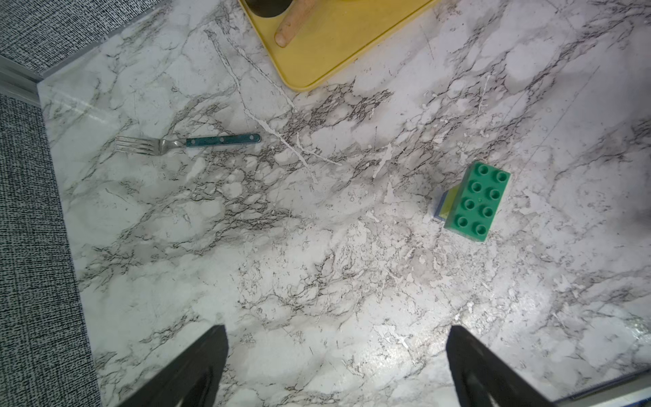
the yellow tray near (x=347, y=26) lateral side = right
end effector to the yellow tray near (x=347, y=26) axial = 33 cm
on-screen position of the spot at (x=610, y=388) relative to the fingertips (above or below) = below
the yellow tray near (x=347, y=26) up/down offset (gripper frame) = up: 16 cm
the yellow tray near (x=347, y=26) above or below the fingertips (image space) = above
